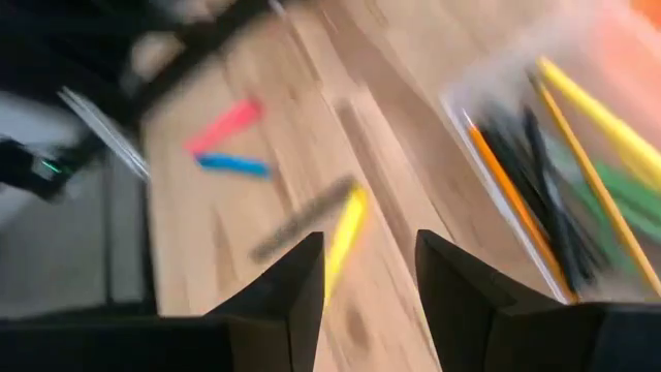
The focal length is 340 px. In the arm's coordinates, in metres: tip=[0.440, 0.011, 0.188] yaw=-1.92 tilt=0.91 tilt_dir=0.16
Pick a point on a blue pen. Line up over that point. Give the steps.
Blue pen: at (217, 161)
Where the gripper would land: (478, 290)
Gap right in the image ≈ -0.289 m
Gap up in the image ≈ 0.170 m
Image right, in the arm's axes = (cos(yaw), sin(yaw)) = (cos(-1.92), sin(-1.92)) = (-0.342, -0.940)
Image up, in the arm's axes = (-sin(yaw), cos(yaw)) = (0.940, -0.342)
Move = gap right · image right + gap up · image up = -0.289 · (-0.342, -0.940) + 0.170 · (0.940, -0.342) = (0.259, 0.214) m
New position = tip + move = (0.440, 0.011) + (0.259, 0.214) = (0.699, 0.225) m
Distance to move = √(0.259² + 0.214²) = 0.336 m
Lined up before the move (within 0.02 m)? 0.336 ≥ 0.02, so no
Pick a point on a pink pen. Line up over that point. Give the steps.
Pink pen: at (244, 114)
Where the gripper would land: (478, 290)
Gap right in the image ≈ -0.256 m
Gap up in the image ≈ 0.235 m
Image right, in the arm's axes = (cos(yaw), sin(yaw)) = (cos(-1.92), sin(-1.92)) = (-0.342, -0.940)
Image up, in the arm's axes = (-sin(yaw), cos(yaw)) = (0.940, -0.342)
Move = gap right · image right + gap up · image up = -0.256 · (-0.342, -0.940) + 0.235 · (0.940, -0.342) = (0.308, 0.160) m
New position = tip + move = (0.440, 0.011) + (0.308, 0.160) = (0.748, 0.171) m
Distance to move = √(0.308² + 0.160²) = 0.347 m
Lined up before the move (within 0.02 m)? 0.347 ≥ 0.02, so no
